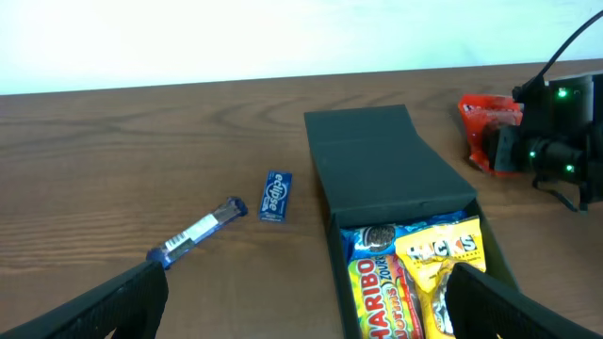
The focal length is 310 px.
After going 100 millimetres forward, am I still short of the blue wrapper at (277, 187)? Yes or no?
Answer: Yes
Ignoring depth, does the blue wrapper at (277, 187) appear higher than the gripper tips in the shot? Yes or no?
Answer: Yes
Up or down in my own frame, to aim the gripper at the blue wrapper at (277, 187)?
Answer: down
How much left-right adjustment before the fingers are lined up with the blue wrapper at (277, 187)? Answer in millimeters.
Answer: 41 left
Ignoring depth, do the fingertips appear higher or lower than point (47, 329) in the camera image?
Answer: Higher
